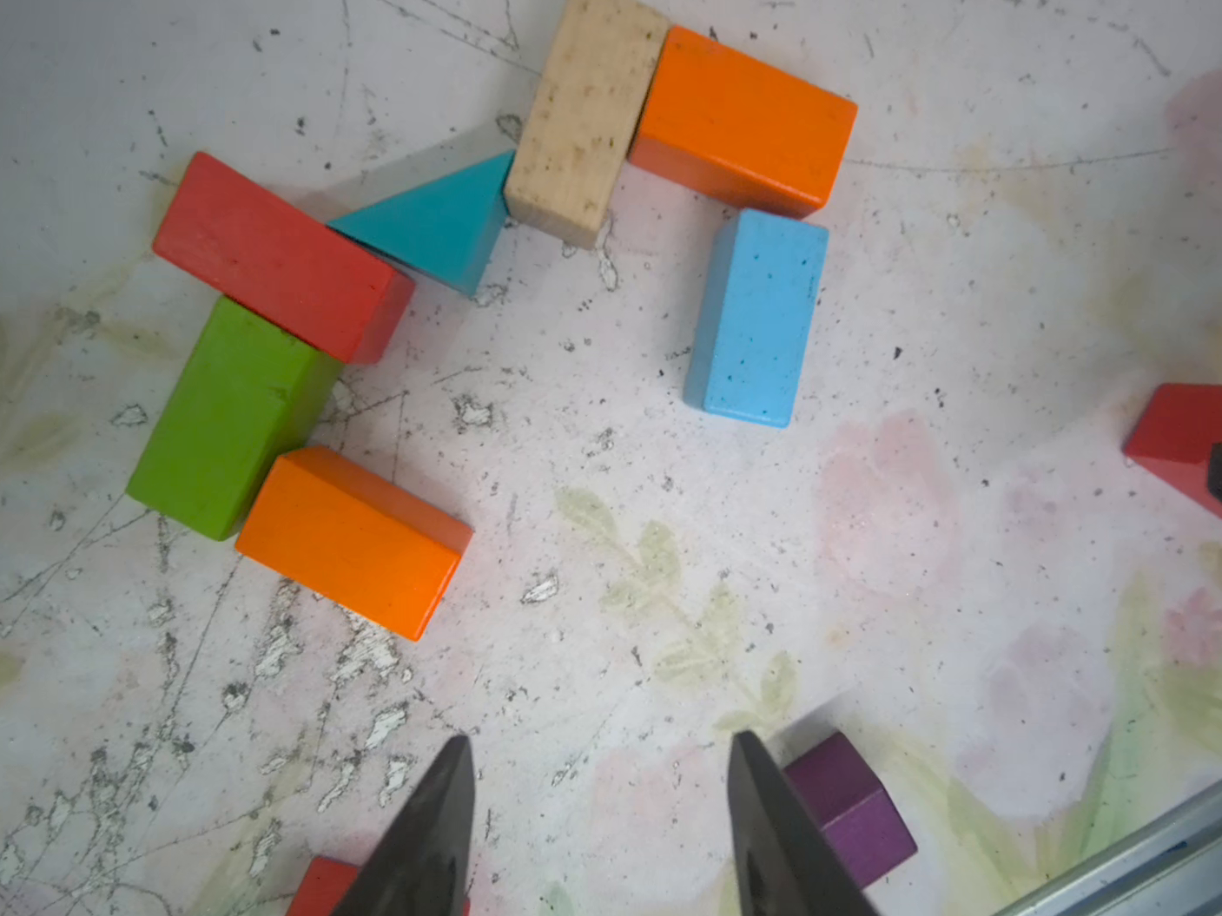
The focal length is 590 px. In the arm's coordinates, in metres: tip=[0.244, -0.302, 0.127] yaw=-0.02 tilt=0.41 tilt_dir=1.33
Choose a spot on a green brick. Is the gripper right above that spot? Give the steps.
Green brick: at (252, 392)
Where the gripper would land: (574, 567)
Gap right in the picture ≈ -0.092 m
Gap up in the picture ≈ 0.059 m
Picture right, in the arm's axes = (cos(yaw), sin(yaw)) = (cos(-0.02), sin(-0.02)) = (1.000, -0.020)
Picture up, in the arm's axes = (-sin(yaw), cos(yaw)) = (0.020, 1.000)
Move = gap right · picture right + gap up · picture up = -0.092 · (1.000, -0.020) + 0.059 · (0.020, 1.000) = (-0.091, 0.061) m
New position = tip + move = (0.244, -0.302) + (-0.091, 0.061) = (0.153, -0.241) m
Length of the move = √((-0.091)² + 0.061²) = 0.110 m
Lined up (within 0.02 m)? 0.110 ≥ 0.02, so no
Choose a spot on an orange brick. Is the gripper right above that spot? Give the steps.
Orange brick: at (744, 131)
Where the gripper would land: (574, 567)
Gap right in the picture ≈ 0.048 m
Gap up in the picture ≈ 0.128 m
Picture right, in the arm's axes = (cos(yaw), sin(yaw)) = (cos(-0.02), sin(-0.02)) = (1.000, -0.020)
Picture up, in the arm's axes = (-sin(yaw), cos(yaw)) = (0.020, 1.000)
Move = gap right · picture right + gap up · picture up = 0.048 · (1.000, -0.020) + 0.128 · (0.020, 1.000) = (0.051, 0.127) m
New position = tip + move = (0.244, -0.302) + (0.051, 0.127) = (0.295, -0.175) m
Length of the move = √(0.051² + 0.127²) = 0.137 m
Lined up (within 0.02 m)? 0.137 ≥ 0.02, so no
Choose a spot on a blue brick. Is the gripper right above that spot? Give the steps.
Blue brick: at (767, 250)
Where the gripper would land: (574, 567)
Gap right in the picture ≈ 0.056 m
Gap up in the picture ≈ 0.097 m
Picture right, in the arm's axes = (cos(yaw), sin(yaw)) = (cos(-0.02), sin(-0.02)) = (1.000, -0.020)
Picture up, in the arm's axes = (-sin(yaw), cos(yaw)) = (0.020, 1.000)
Move = gap right · picture right + gap up · picture up = 0.056 · (1.000, -0.020) + 0.097 · (0.020, 1.000) = (0.058, 0.096) m
New position = tip + move = (0.244, -0.302) + (0.058, 0.096) = (0.302, -0.206) m
Length of the move = √(0.058² + 0.096²) = 0.112 m
Lined up (within 0.02 m)? 0.112 ≥ 0.02, so no
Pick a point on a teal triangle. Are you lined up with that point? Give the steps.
Teal triangle: at (437, 225)
Where the gripper would land: (574, 567)
Gap right in the picture ≈ -0.039 m
Gap up in the picture ≈ 0.102 m
Picture right, in the arm's axes = (cos(yaw), sin(yaw)) = (cos(-0.02), sin(-0.02)) = (1.000, -0.020)
Picture up, in the arm's axes = (-sin(yaw), cos(yaw)) = (0.020, 1.000)
Move = gap right · picture right + gap up · picture up = -0.039 · (1.000, -0.020) + 0.102 · (0.020, 1.000) = (-0.037, 0.103) m
New position = tip + move = (0.244, -0.302) + (-0.037, 0.103) = (0.207, -0.199) m
Length of the move = √((-0.037)² + 0.103²) = 0.109 m
Lined up (within 0.02 m)? 0.109 ≥ 0.02, so no
